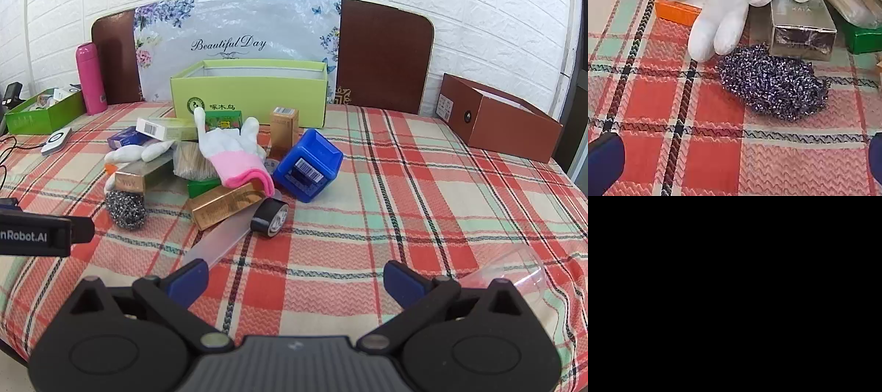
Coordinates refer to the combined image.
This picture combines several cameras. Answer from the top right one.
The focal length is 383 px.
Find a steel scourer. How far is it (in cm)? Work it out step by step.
Location: (774, 83)
Endpoints: (717, 61), (825, 105)
Apparent size = √((825 - 717)² + (105 - 61)²) = 117 px
Real size ≈ 7.7 cm
Depth = focal length × real size / apparent size = 383 × 7.7 / 117 = 25.2 cm
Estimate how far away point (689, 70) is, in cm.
28.1
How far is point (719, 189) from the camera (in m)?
0.21
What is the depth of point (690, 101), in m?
0.26
